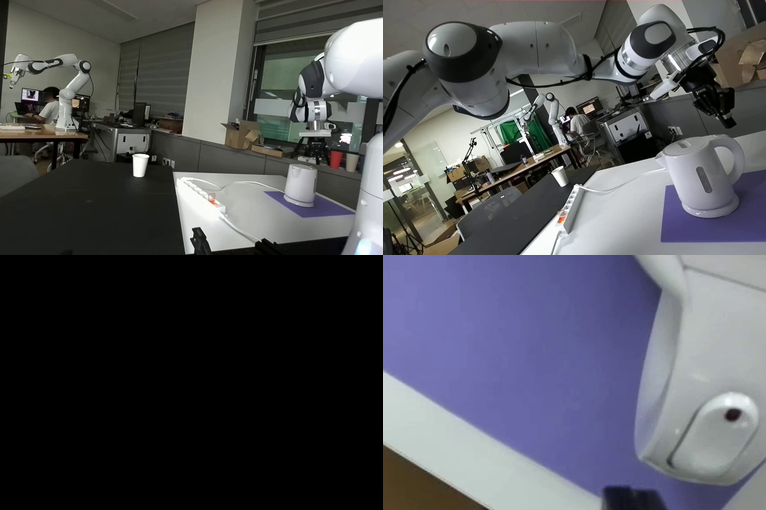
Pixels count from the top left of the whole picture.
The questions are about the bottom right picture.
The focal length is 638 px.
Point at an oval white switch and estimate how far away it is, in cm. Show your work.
Position in the image: (714, 438)
Edge pixels: (690, 422), (740, 452)
Size in pixels = sqrt((740 - 690)^2 + (452 - 422)^2) = 58 px
Actual size: about 1.6 cm
Distance from the camera = focal length * actual size / size in pixels = 638 * 1.6 / 58 = 17.6 cm
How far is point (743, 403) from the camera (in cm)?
16.2
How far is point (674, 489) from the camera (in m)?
0.37
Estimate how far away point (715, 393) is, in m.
0.17
